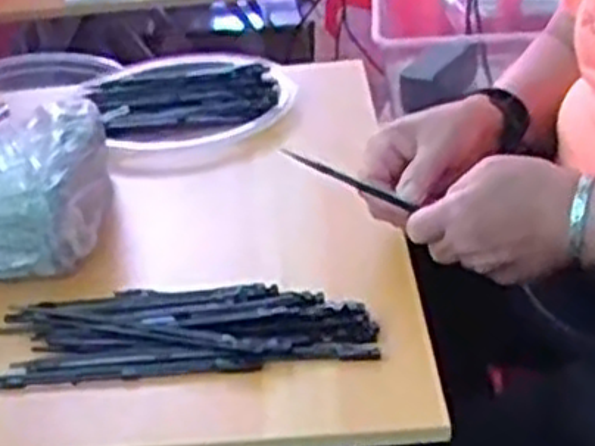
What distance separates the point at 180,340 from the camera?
0.633 meters

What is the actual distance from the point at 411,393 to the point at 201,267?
237mm

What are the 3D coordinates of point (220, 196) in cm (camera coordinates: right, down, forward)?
(-6.6, -2.3, 82.9)

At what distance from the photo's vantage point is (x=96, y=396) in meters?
0.613

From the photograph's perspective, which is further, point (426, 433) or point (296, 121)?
point (296, 121)

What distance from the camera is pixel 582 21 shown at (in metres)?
0.730

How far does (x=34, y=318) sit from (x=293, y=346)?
0.605ft

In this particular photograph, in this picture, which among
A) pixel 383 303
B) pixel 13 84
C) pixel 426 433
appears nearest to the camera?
pixel 426 433

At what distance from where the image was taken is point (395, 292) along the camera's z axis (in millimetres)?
675

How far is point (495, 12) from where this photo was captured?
5.681ft

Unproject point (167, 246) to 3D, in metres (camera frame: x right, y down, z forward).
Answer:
(-0.108, 0.020, 0.803)

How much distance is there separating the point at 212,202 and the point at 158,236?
2.15 inches

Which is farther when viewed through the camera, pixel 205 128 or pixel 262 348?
pixel 205 128

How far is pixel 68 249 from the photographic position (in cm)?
70.4

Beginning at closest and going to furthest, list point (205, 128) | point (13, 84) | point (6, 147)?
1. point (6, 147)
2. point (205, 128)
3. point (13, 84)

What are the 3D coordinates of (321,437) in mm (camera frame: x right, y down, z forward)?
(14, 127, 569)

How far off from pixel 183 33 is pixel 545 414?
1.270 metres

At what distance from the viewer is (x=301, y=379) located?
61.8 centimetres

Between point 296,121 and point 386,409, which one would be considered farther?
point 296,121

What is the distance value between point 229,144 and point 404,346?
36.8 centimetres

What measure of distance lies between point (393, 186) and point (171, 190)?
228 millimetres

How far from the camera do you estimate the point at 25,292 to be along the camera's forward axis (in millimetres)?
709

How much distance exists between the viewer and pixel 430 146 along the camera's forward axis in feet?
2.325
